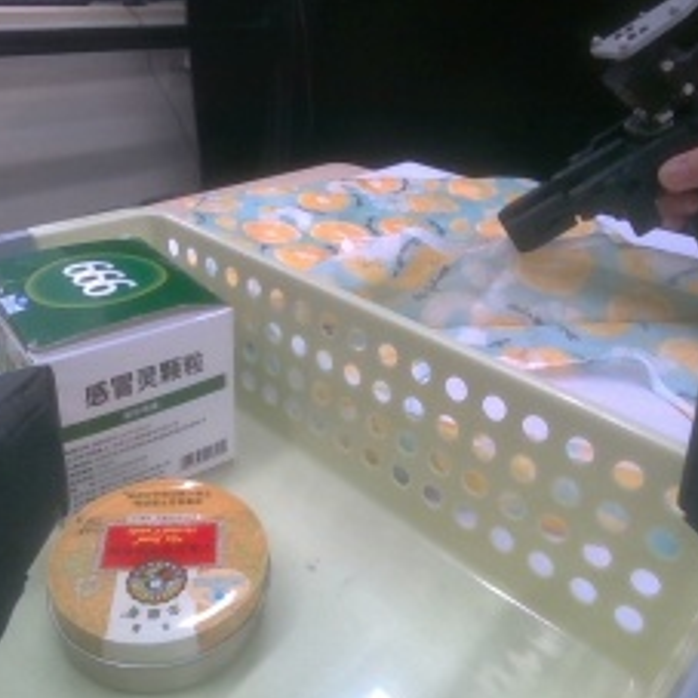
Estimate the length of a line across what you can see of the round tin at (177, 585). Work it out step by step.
True size ≈ 6.7 cm
Edge pixels: (50, 585), (265, 585)
Apparent size = 265 − 50 = 215 px
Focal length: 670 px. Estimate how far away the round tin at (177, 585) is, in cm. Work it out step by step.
Distance = focal length × true size / apparent size = 670 × 6.7 / 215 = 20.9 cm
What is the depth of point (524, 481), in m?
0.218
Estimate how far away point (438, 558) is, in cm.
24.8
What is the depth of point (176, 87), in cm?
178.6
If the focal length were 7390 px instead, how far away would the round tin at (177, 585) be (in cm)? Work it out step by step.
Distance = focal length × true size / apparent size = 7390 × 6.7 / 215 = 230.3 cm
